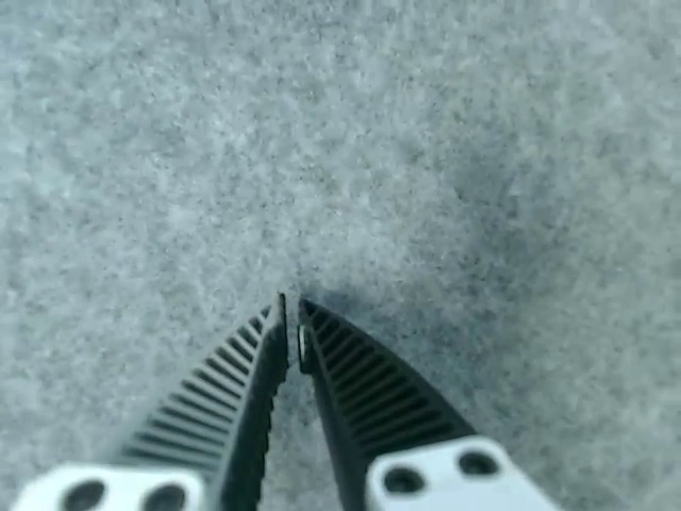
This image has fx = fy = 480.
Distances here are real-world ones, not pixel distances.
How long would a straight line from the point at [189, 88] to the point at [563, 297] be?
about 11.6 cm

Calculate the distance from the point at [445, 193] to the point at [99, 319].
about 9.7 cm

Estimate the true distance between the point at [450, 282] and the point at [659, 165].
about 6.9 cm

